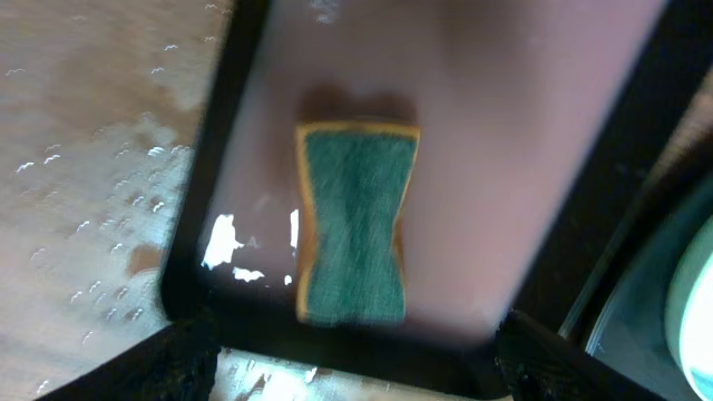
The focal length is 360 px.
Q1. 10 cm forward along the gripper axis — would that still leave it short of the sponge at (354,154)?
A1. no

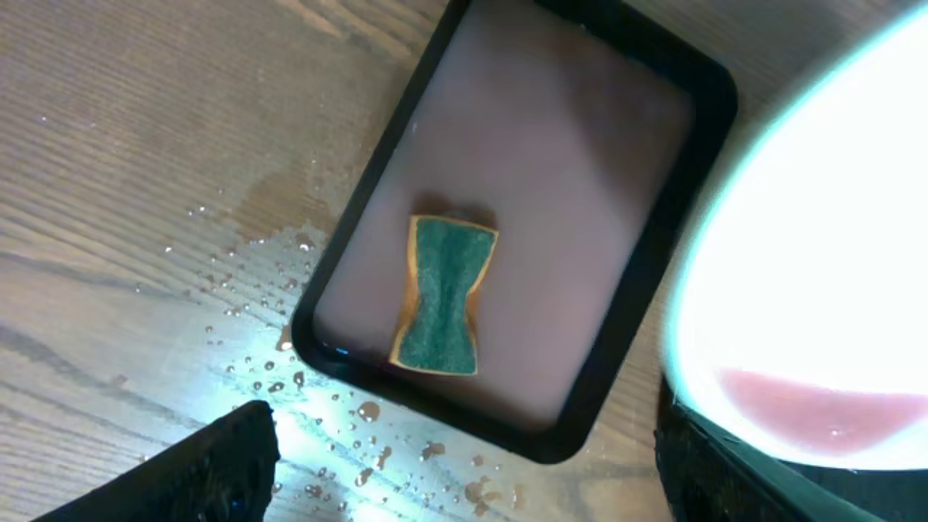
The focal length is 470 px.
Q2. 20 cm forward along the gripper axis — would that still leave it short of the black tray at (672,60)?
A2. yes

